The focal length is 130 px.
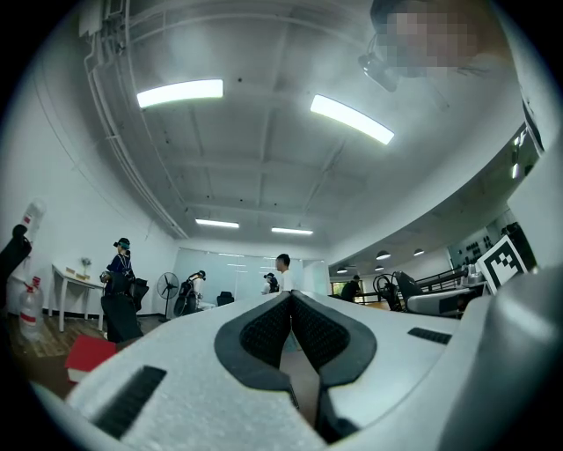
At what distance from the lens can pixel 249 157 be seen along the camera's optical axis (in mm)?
2789

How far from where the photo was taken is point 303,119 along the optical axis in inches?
80.41

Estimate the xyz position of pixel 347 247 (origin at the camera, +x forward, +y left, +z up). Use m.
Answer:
(3.977, -2.008, -0.703)

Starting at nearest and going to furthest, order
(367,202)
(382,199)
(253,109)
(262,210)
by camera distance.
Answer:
(253,109) → (382,199) → (367,202) → (262,210)

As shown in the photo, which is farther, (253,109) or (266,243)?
(266,243)

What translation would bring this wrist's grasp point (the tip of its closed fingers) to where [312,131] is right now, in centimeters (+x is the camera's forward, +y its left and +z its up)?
(214.9, -53.8, 189.8)

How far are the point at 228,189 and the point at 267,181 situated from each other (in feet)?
4.029

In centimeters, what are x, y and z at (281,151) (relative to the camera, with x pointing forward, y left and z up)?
(267.6, 8.1, 163.2)

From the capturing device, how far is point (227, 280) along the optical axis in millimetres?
3815

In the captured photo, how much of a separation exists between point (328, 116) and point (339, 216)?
373.4cm

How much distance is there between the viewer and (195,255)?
396.9 centimetres

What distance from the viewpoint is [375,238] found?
3015 millimetres

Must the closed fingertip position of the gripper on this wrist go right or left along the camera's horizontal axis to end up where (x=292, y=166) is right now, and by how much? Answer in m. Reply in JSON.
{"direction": "right", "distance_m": 0.175}

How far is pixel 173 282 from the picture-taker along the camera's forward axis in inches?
123.58

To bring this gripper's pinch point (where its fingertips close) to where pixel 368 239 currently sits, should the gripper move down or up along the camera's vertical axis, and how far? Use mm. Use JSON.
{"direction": "down", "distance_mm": 304}

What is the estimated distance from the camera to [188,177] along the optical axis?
3097mm

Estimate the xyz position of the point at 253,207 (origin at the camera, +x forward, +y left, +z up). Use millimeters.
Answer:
(4117, 979, 584)

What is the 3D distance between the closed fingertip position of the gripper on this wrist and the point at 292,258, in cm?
466.8

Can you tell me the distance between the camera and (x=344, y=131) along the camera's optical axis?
219.3cm

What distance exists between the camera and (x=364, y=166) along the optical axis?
285.4 cm

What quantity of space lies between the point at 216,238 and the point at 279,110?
165.87 inches

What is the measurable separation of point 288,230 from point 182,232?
344.4 centimetres

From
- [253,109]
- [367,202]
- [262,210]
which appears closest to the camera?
[253,109]

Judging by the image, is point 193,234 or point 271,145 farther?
point 193,234

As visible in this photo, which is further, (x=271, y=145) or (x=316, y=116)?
(x=271, y=145)

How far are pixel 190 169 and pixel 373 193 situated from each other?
4863 mm

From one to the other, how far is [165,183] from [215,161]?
1.877 metres
